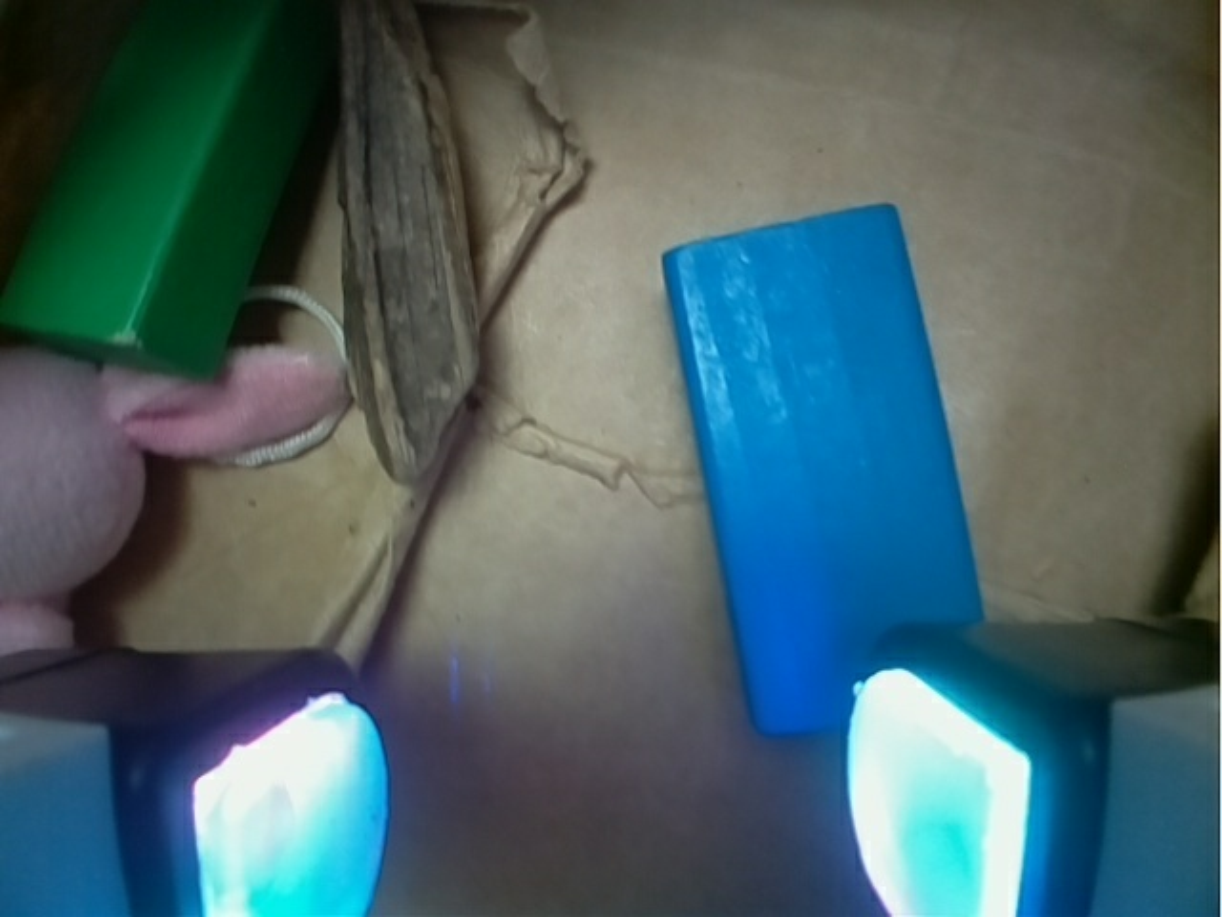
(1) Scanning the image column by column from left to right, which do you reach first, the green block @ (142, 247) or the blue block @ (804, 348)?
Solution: the green block
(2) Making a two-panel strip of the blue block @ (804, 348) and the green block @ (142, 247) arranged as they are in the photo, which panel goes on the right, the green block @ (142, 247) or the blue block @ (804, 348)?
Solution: the blue block
